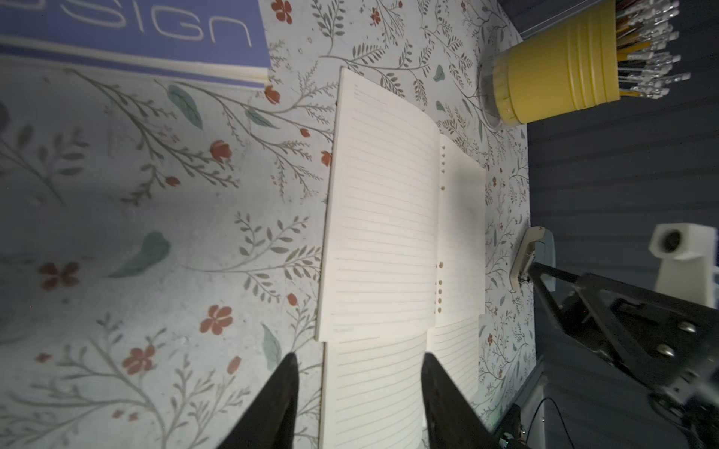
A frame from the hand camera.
<question>What is the lateral distance, with direction, from the gripper tips to the yellow pencil cup?
A: 25.5 centimetres right
B: 25.5 centimetres left</question>
<answer>A</answer>
<question>Shift needed to aim at the notebook located at <193, 41>, excluding any forward motion?
A: 8.5 centimetres right / 10.8 centimetres down
B: 8.5 centimetres left / 10.8 centimetres down
C: 8.5 centimetres left / 10.8 centimetres up
D: 8.5 centimetres right / 10.8 centimetres up</question>
<answer>C</answer>
<question>Which way in the onboard image, up or down, gets the tool pointing at the yellow pencil cup?
A: up
B: down</question>
<answer>A</answer>
<question>How far forward of the tool tip is the yellow pencil cup, along the tool axis?
A: 68.3 centimetres
B: 14.6 centimetres
C: 147.7 centimetres
D: 31.6 centimetres</question>
<answer>D</answer>
<question>what's the forward distance to the notebook located at <193, 41> from the fingertips along the gripper's axis
A: 15.1 centimetres
B: 24.6 centimetres
C: 5.7 centimetres
D: 9.2 centimetres</question>
<answer>D</answer>
